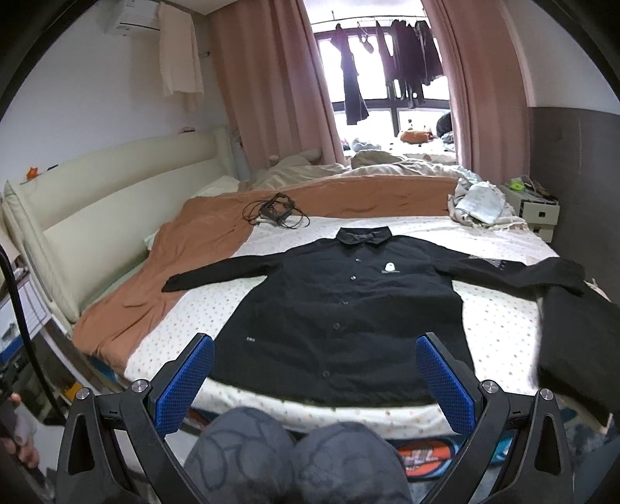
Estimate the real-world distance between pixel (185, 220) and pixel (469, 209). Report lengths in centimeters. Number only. 134.6
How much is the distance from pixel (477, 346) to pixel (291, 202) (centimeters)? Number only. 91.2
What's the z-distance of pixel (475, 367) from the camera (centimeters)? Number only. 31.6
